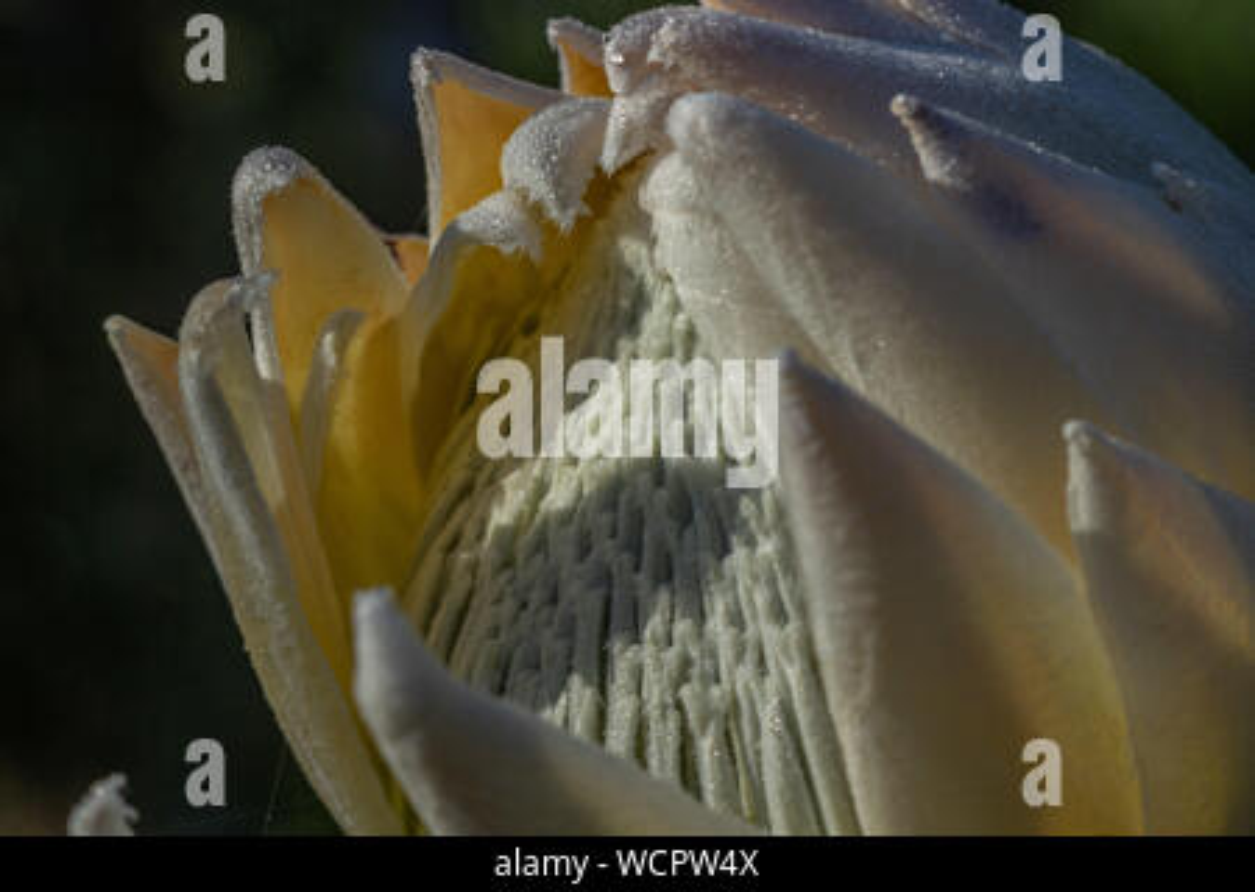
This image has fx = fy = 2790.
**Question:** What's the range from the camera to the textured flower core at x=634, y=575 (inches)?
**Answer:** roughly 11.4 in

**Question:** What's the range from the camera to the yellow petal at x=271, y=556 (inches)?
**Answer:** roughly 10.7 in

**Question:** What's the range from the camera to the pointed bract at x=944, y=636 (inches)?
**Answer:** roughly 9.3 in

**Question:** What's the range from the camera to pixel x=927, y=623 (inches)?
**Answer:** roughly 9.3 in

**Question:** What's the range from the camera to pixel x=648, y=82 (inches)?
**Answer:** roughly 11.4 in

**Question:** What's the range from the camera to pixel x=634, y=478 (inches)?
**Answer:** roughly 11.7 in

